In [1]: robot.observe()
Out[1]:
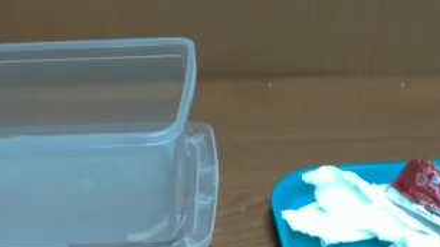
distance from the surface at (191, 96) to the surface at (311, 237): 5in
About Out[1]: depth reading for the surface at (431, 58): 24in
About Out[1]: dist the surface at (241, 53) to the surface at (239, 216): 12in
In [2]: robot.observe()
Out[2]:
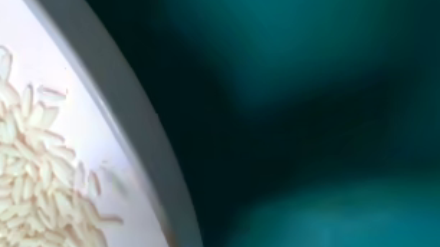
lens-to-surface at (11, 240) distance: 4in
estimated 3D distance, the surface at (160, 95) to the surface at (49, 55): 1in
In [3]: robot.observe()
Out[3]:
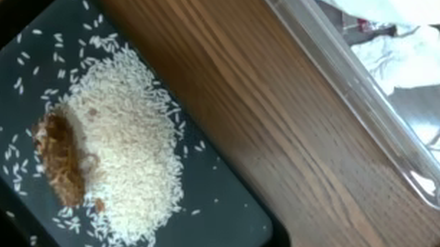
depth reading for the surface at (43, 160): 13in
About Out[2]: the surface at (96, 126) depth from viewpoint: 4in
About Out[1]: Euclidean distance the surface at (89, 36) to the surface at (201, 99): 7in
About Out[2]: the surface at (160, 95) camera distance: 4in
